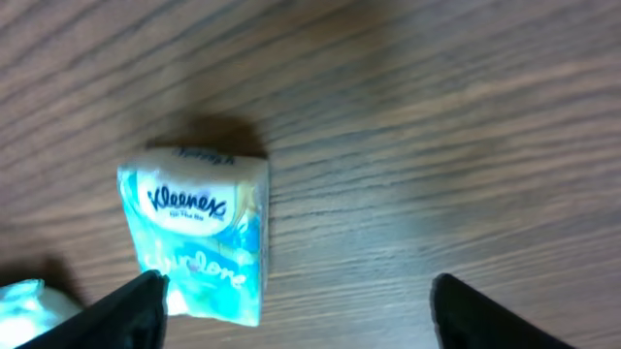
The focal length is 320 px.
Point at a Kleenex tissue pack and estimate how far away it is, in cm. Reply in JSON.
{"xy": [192, 190], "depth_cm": 10.9}
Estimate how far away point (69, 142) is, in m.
0.131
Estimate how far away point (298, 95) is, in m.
0.119
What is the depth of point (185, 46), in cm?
11.1
